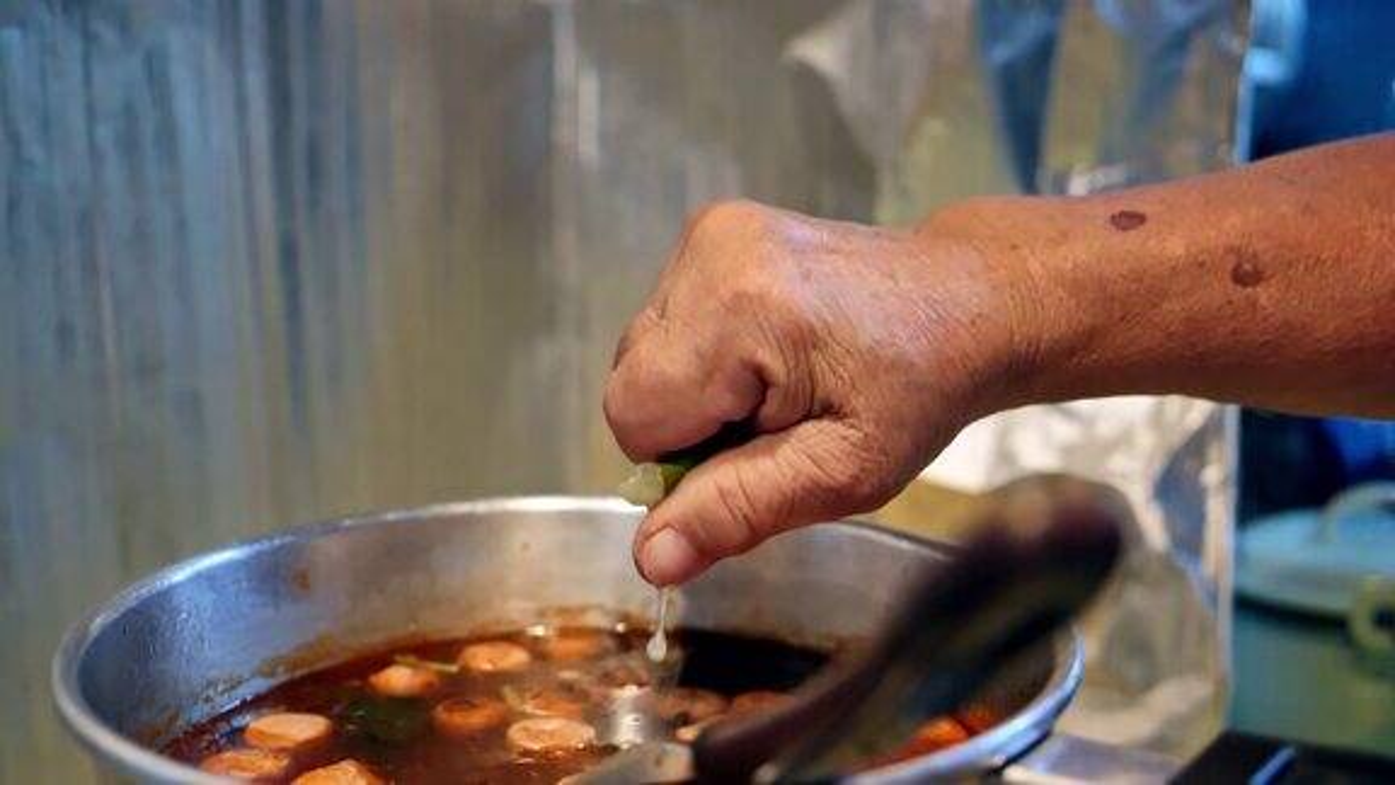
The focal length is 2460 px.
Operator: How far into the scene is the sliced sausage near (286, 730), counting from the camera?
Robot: 684 millimetres.
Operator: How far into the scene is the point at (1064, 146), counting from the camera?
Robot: 972 millimetres.
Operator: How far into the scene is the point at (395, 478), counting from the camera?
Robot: 934 millimetres.
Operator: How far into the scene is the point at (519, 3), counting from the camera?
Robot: 951 millimetres.
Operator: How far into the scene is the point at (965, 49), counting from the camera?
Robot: 973 millimetres.
